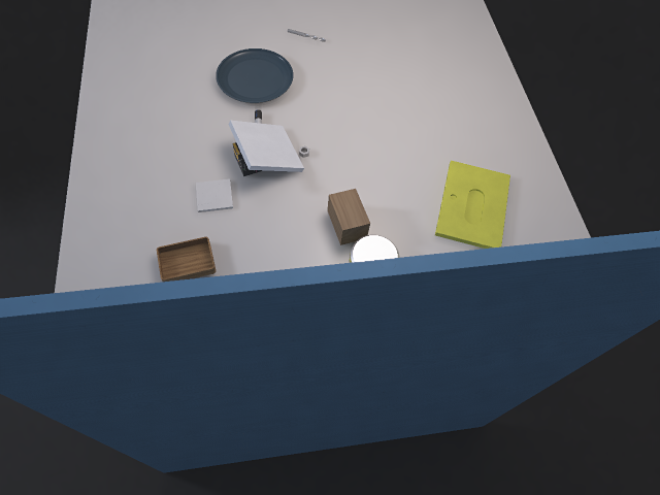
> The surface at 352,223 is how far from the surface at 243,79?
0.452 m.
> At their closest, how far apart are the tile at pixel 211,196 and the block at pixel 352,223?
0.175 m.
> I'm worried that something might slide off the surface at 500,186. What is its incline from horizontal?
0 degrees.
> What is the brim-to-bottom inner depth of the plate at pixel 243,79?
0.010 m.
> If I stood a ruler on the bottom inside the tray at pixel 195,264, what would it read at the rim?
0.016 m.
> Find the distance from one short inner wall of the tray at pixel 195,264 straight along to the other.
0.085 m.
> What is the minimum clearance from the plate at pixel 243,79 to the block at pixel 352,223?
0.290 m.
